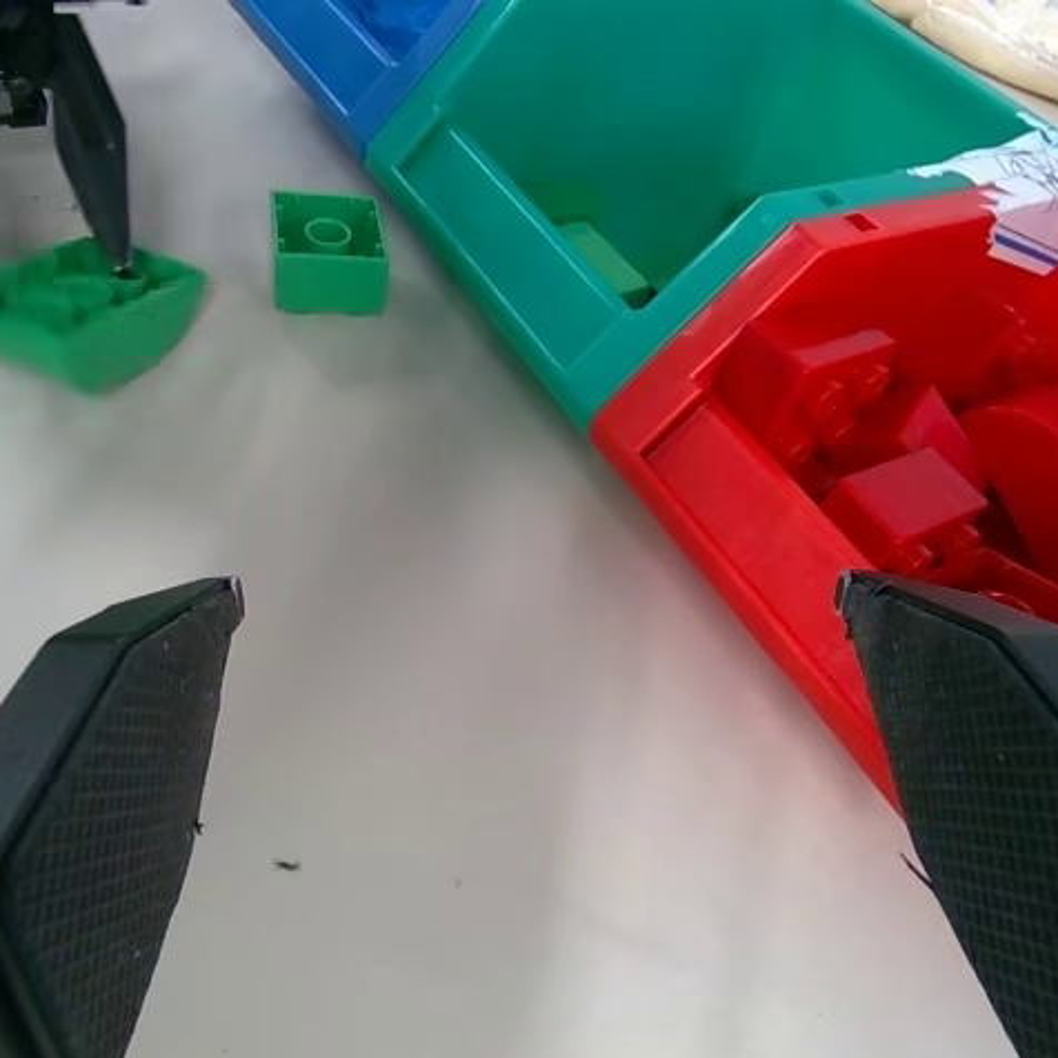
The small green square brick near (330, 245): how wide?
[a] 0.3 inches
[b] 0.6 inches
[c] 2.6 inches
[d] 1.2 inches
d
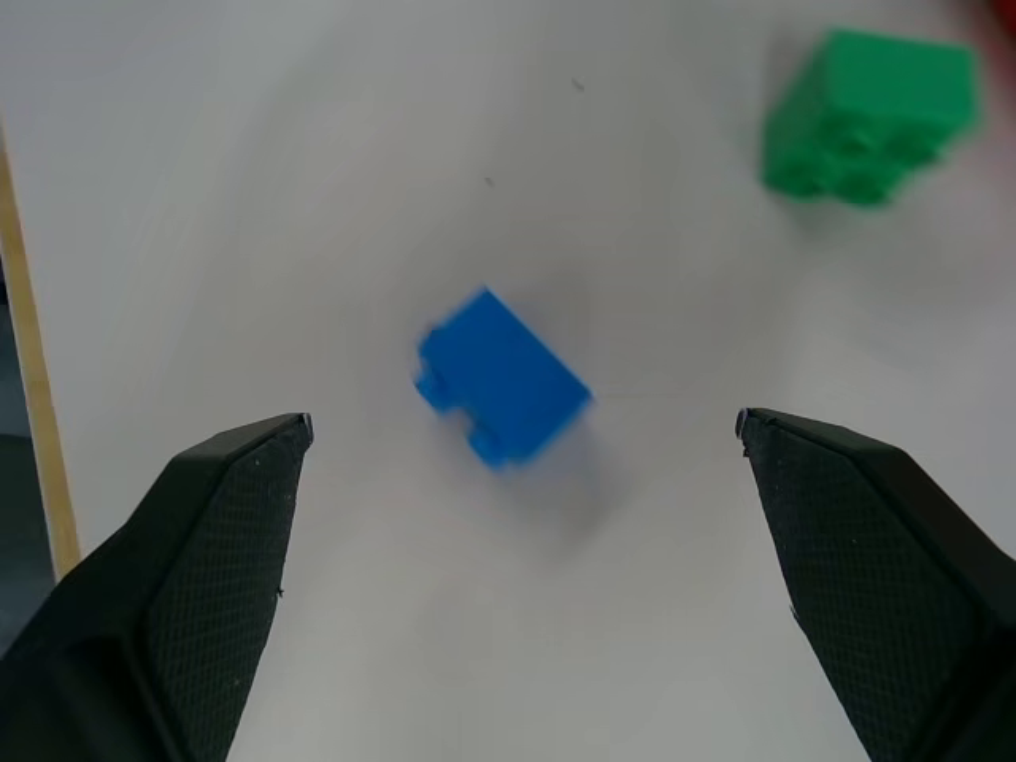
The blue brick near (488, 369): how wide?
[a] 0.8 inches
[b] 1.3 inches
a
